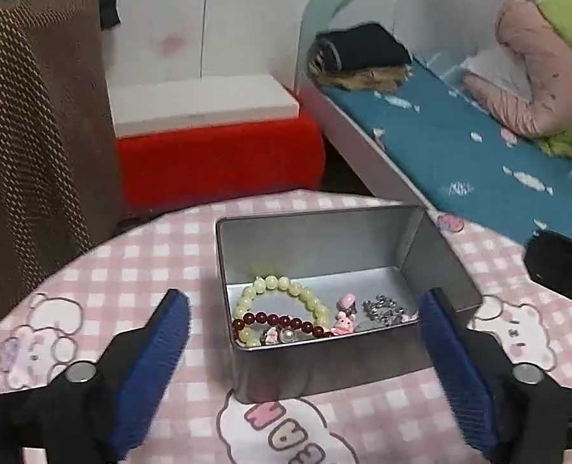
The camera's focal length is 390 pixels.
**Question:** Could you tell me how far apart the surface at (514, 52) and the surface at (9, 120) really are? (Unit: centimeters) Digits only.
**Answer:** 158

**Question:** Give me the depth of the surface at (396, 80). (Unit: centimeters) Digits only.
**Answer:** 135

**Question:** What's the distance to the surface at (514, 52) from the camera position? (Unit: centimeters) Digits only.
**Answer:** 121

